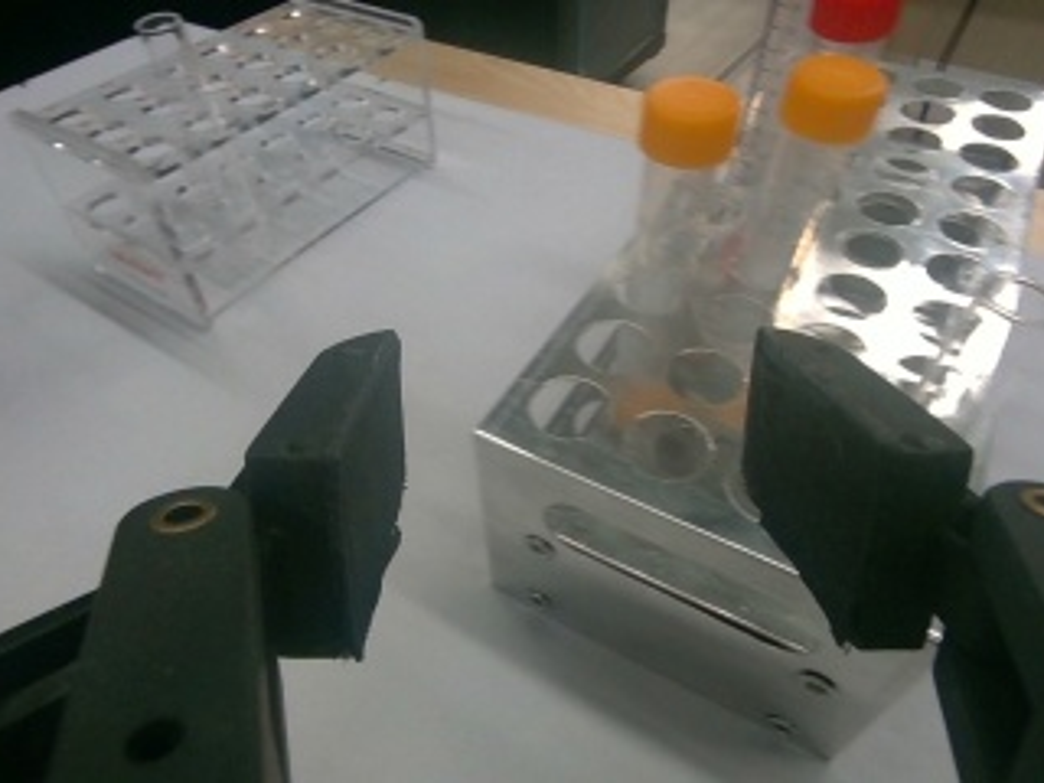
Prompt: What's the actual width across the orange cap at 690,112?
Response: approximately 19 millimetres

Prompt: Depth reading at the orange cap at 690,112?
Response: approximately 146 millimetres

